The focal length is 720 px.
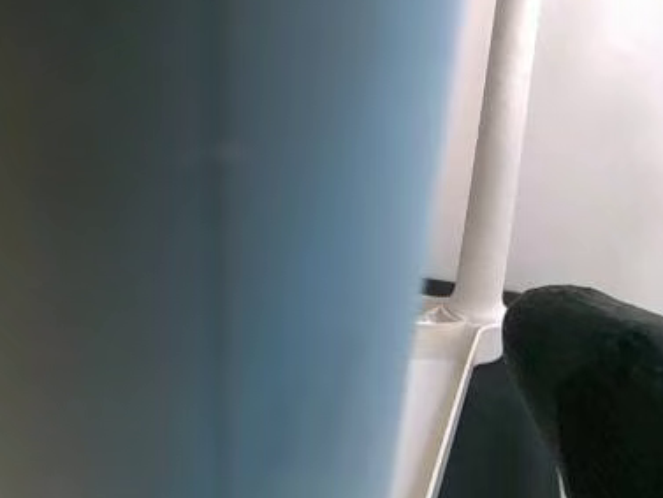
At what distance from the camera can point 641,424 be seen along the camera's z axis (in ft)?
0.249

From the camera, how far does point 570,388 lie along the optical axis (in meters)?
0.086

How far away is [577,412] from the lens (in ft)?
0.278

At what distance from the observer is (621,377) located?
0.258 ft
